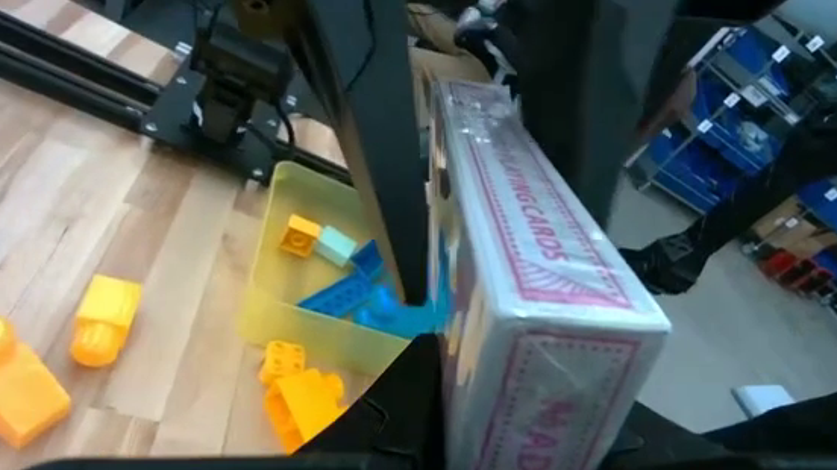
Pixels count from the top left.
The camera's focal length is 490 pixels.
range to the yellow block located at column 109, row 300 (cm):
33.5
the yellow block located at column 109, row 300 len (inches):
2.4
